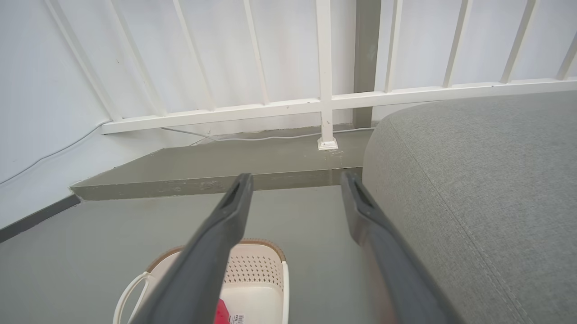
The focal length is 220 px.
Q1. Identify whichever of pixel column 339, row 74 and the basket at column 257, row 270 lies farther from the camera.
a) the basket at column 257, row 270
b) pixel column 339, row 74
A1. b

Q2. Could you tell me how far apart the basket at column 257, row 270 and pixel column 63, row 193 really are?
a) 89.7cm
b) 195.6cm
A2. a

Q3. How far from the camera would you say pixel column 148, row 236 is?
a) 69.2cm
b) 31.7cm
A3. a

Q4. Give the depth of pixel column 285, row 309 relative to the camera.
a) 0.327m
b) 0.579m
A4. a

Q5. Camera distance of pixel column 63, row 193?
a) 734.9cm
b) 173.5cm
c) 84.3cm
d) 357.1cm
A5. c

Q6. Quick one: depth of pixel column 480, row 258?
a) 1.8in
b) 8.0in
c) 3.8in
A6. b

